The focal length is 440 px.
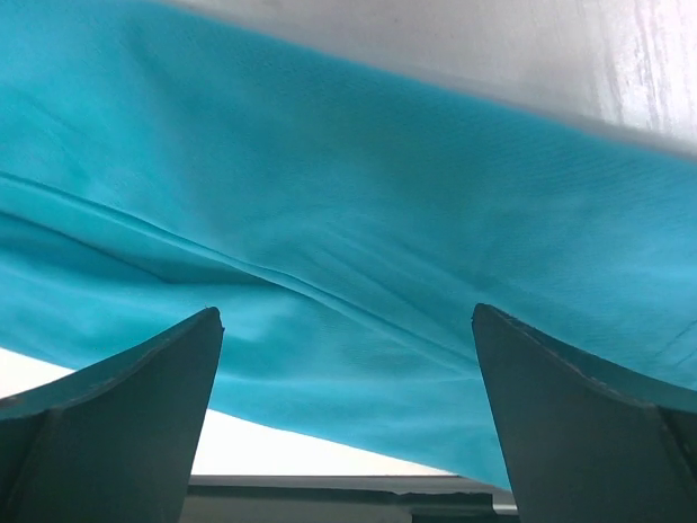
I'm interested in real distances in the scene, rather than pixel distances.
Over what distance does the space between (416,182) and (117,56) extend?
4.26 inches

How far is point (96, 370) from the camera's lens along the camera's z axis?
0.298ft

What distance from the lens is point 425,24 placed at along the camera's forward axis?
112 millimetres

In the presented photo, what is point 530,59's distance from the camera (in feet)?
0.361

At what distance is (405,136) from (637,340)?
118mm

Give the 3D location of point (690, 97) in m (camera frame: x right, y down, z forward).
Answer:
(0.085, -0.041, 0.107)

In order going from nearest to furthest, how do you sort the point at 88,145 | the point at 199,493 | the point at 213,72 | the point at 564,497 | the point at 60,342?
the point at 564,497 < the point at 213,72 < the point at 88,145 < the point at 60,342 < the point at 199,493

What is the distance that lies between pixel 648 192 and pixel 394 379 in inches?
5.27

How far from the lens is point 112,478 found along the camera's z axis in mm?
81

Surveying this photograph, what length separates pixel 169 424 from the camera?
106mm

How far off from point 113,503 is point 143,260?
0.145 meters

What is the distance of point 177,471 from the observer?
11.0cm

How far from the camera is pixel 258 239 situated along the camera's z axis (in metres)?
0.179

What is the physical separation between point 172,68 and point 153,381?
0.102 m

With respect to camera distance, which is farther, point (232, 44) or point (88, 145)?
point (88, 145)

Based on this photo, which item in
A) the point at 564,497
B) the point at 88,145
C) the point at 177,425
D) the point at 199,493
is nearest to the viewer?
the point at 564,497

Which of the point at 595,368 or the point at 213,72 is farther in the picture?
the point at 213,72

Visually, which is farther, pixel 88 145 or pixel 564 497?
pixel 88 145

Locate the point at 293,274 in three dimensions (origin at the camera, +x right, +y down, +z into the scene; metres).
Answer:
(-0.023, 0.005, 0.186)

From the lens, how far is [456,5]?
10.7 centimetres

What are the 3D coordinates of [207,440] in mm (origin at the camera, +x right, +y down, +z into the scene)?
(-106, 135, 327)

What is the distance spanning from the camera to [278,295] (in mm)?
196

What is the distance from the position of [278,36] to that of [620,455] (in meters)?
0.128
